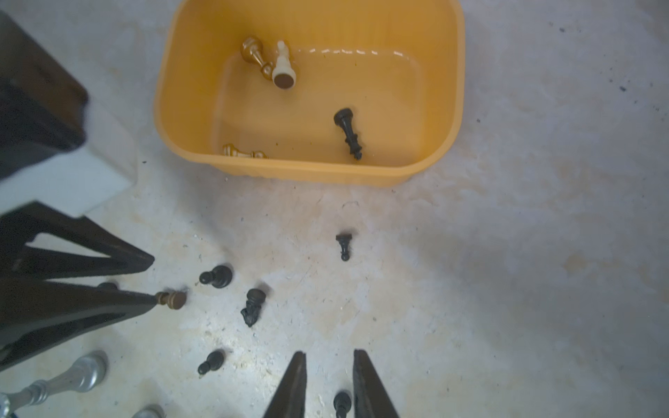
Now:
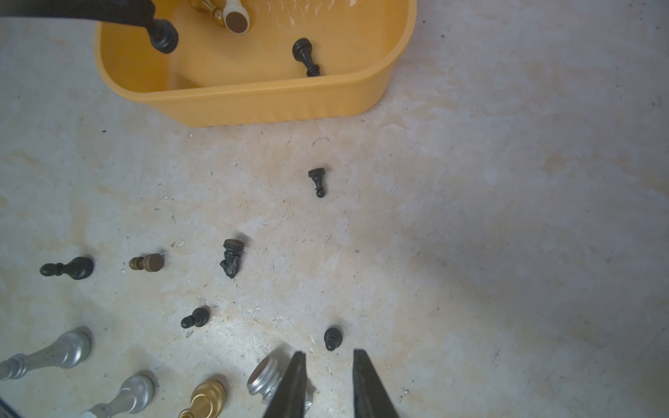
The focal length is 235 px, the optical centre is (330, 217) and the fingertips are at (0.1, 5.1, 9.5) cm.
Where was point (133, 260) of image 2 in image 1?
[158, 294]
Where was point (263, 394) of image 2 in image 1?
out of view
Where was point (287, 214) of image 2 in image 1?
[311, 271]
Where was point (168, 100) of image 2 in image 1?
[219, 163]
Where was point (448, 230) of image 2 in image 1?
[465, 312]
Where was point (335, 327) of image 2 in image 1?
[344, 392]
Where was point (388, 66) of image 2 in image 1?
[427, 167]
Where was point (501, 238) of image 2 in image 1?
[516, 328]
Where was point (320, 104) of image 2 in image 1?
[356, 177]
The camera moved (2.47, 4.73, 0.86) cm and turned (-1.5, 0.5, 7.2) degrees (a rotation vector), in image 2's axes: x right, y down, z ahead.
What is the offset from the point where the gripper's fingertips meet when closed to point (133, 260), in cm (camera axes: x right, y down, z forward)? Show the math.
Match in image 1: (158, 294)
Lens distortion: small
With the camera's turn undone = (158, 294) rotated by (1.5, -0.5, -7.2) degrees = (167, 309)
Shift in y = 309 − 260 = 49 px
Pixels from centre = 309 − 217 = 92 px
Depth = (focal length × move down − pixels from centre × move ahead) ÷ shift = (235 × 4.73 − 92 × 0.86) ÷ 49 = (1111.55 − 79.12) ÷ 49 = 1032.43 ÷ 49 = 21.1 cm
Right of the camera ≈ -17.7 cm
Down from the camera ≈ 3.5 cm
From the fingertips = (right, down, depth) − fingertips = (-17.7, 3.5, 21.1) − (0.1, 5.1, 9.5) = (-17.8, -1.6, 11.6) cm
Would the fingertips close on that exact spot? no
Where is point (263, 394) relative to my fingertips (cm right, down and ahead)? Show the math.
Match in image 1: out of view, so can't triangulate
Estimated depth ≈ 18.1 cm
Right of the camera ≈ -5.2 cm
Down from the camera ≈ 12.7 cm
From the fingertips = (right, down, depth) − fingertips = (-5.2, 12.7, 18.1) − (0.1, 5.1, 9.5) = (-5.3, 7.6, 8.6) cm
Would the fingertips close on that exact spot? no
